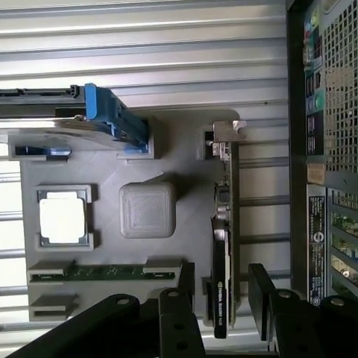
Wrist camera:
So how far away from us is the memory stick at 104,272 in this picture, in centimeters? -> 29.1 centimeters from the camera.
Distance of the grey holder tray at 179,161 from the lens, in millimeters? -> 291 millimeters from the camera.
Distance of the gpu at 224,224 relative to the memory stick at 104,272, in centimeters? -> Roughly 13.9 centimeters.
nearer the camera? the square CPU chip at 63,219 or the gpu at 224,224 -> Pretty sure it's the gpu.
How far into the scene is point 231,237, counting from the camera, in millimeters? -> The camera is 215 millimeters from point 231,237.
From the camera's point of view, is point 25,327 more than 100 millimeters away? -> yes
